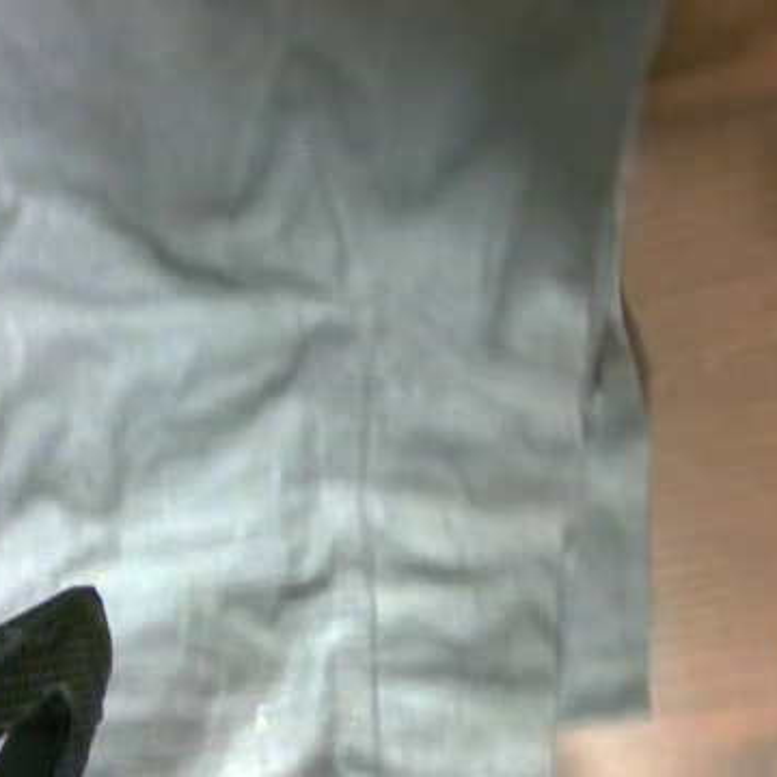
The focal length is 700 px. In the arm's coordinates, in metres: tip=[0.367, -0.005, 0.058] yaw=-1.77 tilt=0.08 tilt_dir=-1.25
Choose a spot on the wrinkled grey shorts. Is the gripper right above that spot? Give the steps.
Wrinkled grey shorts: at (197, 367)
Where the gripper would land: (427, 424)
Offset right in the picture ≈ -0.049 m
Offset up in the picture ≈ 0.015 m
Picture right, in the arm's axes = (cos(yaw), sin(yaw)) = (cos(-1.77), sin(-1.77)) = (-0.198, -0.980)
Picture up, in the arm's axes = (-sin(yaw), cos(yaw)) = (0.980, -0.198)
Move = offset right × picture right + offset up × picture up = -0.049 × (-0.198, -0.980) + 0.015 × (0.980, -0.198) = (0.024, 0.045) m
Goal = tip + move = (0.367, -0.005) + (0.024, 0.045) = (0.391, 0.040) m
Length of the move = √(0.024² + 0.045²) = 0.051 m
Lined up (within 0.02 m)? 0.051 ≥ 0.02, so no
